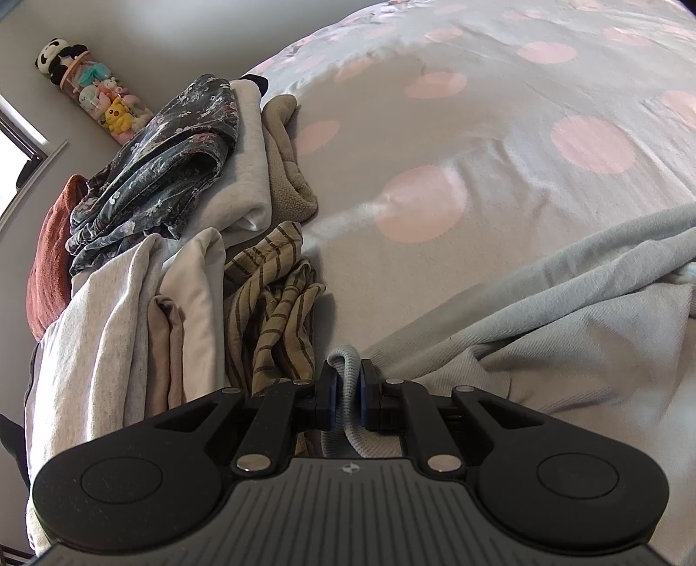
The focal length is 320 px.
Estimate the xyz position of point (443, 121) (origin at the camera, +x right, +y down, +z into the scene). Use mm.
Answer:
(85, -155, 259)

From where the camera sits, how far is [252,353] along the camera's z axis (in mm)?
189

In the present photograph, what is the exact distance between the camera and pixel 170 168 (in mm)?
221

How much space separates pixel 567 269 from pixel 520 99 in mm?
192

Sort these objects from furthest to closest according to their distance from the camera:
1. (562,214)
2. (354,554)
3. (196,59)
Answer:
(196,59) > (562,214) > (354,554)

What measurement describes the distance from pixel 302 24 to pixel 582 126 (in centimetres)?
165.3

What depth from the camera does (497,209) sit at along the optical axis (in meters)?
0.193

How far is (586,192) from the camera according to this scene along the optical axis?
165mm

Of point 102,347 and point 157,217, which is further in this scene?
point 157,217

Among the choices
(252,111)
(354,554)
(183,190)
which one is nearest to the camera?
(354,554)

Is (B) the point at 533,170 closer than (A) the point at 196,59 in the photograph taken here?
Yes

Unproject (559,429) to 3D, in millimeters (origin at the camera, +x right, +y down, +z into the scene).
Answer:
(53, 34, 64)

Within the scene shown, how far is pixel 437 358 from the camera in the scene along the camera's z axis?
0.149m

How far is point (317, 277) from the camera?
237mm

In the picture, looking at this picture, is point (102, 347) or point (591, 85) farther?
point (591, 85)

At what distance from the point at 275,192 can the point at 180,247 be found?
92mm

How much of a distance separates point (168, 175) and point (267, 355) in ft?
0.590

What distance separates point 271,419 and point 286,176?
0.251 m

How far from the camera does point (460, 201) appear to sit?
0.209 meters

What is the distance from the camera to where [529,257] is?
6.63 inches

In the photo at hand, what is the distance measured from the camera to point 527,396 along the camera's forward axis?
0.419 feet

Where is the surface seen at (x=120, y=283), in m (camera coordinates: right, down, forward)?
(-0.157, -0.005, 0.183)

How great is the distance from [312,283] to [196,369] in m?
0.104
